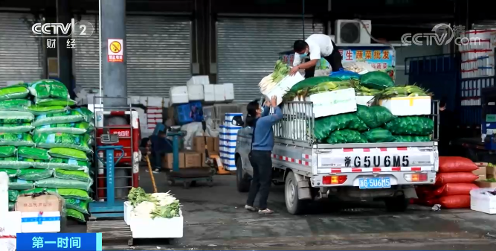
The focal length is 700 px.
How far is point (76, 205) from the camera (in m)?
10.812
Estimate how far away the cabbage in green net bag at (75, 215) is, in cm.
1081.2
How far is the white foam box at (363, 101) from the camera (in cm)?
1136.7
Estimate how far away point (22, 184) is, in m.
10.555
